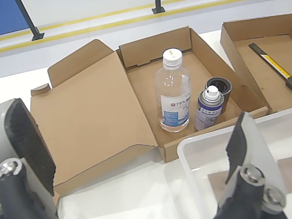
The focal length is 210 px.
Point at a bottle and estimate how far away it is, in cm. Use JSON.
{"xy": [172, 95], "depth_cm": 36.7}
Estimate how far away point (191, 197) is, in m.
0.362
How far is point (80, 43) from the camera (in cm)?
219.4
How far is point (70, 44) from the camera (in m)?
2.213
